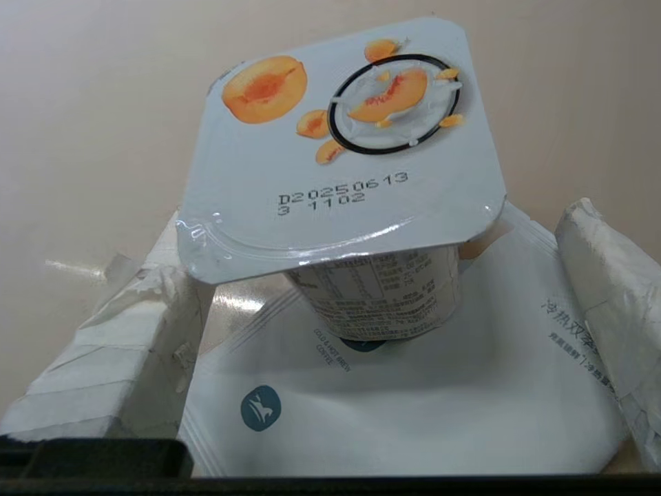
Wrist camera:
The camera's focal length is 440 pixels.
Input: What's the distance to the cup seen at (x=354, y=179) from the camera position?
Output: roughly 9.6cm
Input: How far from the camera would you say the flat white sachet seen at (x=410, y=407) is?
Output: roughly 12.5cm
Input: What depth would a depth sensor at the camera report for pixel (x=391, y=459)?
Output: roughly 12.0cm
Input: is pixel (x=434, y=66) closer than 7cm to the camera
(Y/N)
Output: N
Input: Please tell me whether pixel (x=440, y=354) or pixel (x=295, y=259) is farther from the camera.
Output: pixel (x=440, y=354)
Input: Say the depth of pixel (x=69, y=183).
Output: roughly 20.2cm
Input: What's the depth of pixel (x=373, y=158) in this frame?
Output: roughly 9.7cm
